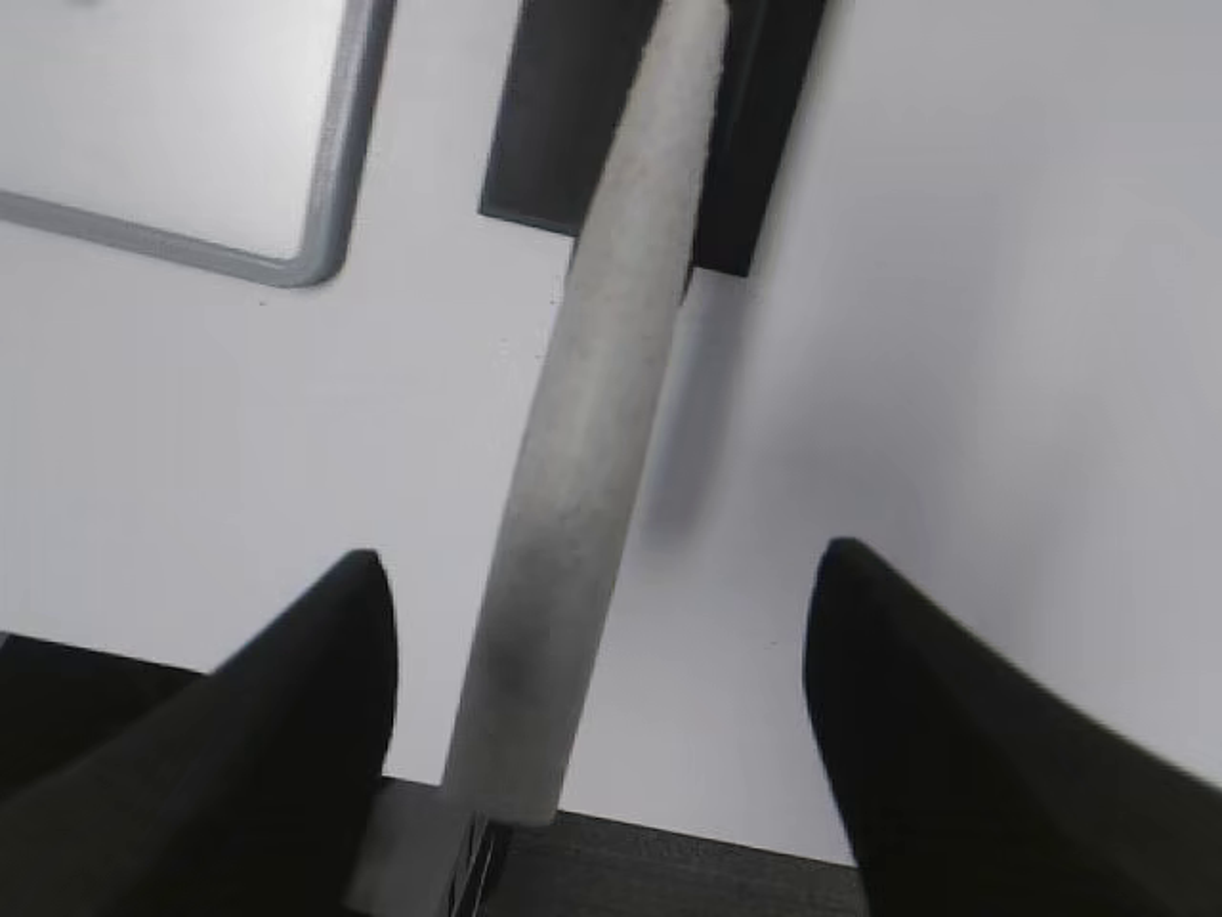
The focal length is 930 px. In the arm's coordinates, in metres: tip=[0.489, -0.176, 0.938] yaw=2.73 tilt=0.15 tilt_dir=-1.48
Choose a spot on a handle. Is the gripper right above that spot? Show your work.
Handle: at (602, 373)
Spot straight below the gripper: (608, 588)
Error right in the image ~ -0.001 m
Error up in the image ~ 0.029 m
Image right, in the arm's axes = (cos(yaw), sin(yaw)) = (cos(2.73), sin(2.73)) = (-0.916, 0.400)
Image up, in the arm's axes = (-sin(yaw), cos(yaw)) = (-0.400, -0.916)
Move = error right * image right + error up * image up = -0.001 * (-0.916, 0.400) + 0.029 * (-0.400, -0.916) = (-0.011, -0.027) m
Target = tip + move = (0.489, -0.176) + (-0.011, -0.027) = (0.478, -0.203) m
Distance to move = sqrt((-0.011)**2 + (-0.027)**2) = 0.029 m
Lined up (within 0.02 m)? 0.029 >= 0.02, so no
